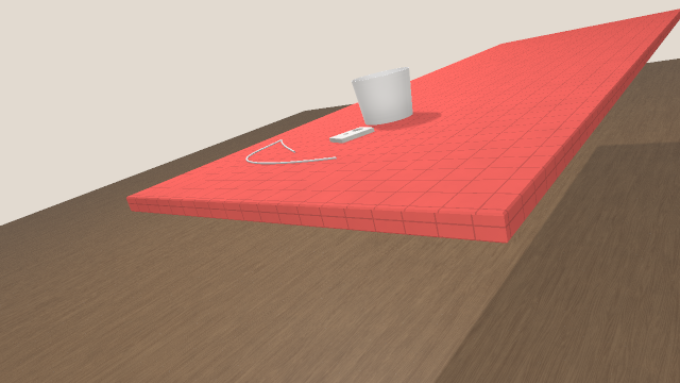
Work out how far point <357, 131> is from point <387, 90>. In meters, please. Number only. 0.110
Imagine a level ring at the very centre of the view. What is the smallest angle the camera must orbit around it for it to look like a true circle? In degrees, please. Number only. 73
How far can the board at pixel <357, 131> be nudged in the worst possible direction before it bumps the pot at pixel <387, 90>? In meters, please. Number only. 0.044
